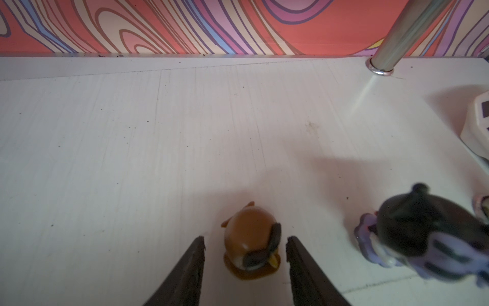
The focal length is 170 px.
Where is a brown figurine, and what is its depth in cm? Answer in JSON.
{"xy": [249, 228], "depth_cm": 7.4}
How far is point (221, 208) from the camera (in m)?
0.118
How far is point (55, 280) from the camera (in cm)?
9.5
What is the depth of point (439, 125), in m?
0.165
